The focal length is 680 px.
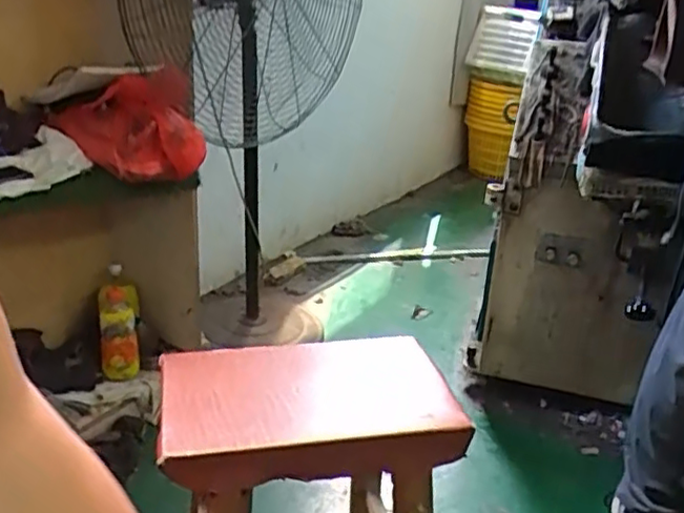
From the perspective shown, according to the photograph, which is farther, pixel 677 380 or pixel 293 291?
pixel 293 291

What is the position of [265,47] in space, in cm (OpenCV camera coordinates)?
(-18.2, -49.5, 161.2)

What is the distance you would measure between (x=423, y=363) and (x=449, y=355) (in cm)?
110.5

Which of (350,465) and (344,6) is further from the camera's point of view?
(344,6)

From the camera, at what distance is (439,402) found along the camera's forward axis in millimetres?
849

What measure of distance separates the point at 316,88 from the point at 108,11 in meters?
0.663

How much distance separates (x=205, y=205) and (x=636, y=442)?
132.8cm

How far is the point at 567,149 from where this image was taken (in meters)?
1.611

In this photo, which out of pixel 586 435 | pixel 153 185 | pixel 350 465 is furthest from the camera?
pixel 586 435

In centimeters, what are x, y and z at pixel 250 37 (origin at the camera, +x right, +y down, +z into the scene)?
(-22.2, -53.1, 164.7)

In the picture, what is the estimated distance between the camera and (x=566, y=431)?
170.7 cm

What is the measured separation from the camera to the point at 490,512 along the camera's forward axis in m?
1.348

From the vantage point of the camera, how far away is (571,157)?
1.619 meters

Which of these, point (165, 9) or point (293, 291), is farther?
point (293, 291)

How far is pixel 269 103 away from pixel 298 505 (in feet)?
3.361

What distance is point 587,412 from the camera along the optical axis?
173.0cm

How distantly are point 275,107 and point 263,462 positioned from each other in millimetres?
1238

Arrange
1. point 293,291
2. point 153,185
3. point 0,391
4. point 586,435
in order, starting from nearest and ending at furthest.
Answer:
point 0,391 < point 153,185 < point 586,435 < point 293,291

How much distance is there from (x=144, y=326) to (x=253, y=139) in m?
0.564

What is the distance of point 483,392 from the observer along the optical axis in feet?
5.827

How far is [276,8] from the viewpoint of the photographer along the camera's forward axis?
64.00 inches

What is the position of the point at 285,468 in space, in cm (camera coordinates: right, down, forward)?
(-6.6, 24.5, 78.5)

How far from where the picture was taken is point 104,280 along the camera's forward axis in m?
1.825
